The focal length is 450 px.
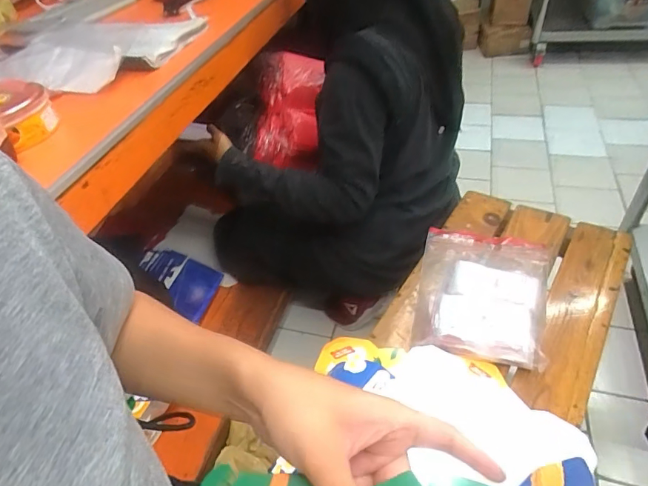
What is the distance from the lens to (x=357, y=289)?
1.060 m

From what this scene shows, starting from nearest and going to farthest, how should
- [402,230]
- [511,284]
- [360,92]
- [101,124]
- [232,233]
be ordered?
[101,124] → [511,284] → [360,92] → [402,230] → [232,233]

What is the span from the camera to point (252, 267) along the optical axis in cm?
122.4

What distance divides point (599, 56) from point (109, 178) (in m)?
2.645

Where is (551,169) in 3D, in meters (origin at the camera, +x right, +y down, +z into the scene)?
(0.970, -0.317, 1.992)

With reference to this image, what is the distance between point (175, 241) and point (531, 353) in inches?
43.71

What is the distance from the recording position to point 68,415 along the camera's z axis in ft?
0.611

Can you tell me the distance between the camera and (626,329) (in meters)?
1.187

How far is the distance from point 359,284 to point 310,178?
1.119 feet

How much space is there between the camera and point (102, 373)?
0.690ft

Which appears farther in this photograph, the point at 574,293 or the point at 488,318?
the point at 574,293

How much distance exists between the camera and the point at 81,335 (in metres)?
0.206

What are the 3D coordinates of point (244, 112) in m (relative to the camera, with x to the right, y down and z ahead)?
(-0.228, -0.369, 1.253)

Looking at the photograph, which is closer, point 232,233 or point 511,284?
point 511,284

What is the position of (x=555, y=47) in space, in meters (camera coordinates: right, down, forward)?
(1.224, -1.040, 2.474)

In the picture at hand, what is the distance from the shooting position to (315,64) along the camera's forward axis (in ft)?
3.547

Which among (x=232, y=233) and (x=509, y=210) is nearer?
(x=509, y=210)

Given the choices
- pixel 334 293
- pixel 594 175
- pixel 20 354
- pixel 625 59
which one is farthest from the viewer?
pixel 625 59

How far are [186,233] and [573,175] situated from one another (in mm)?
1530

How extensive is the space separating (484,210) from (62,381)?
2.706 feet

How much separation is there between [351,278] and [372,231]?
138 mm

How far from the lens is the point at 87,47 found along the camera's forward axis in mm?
650

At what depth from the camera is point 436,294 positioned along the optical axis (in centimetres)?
71.2
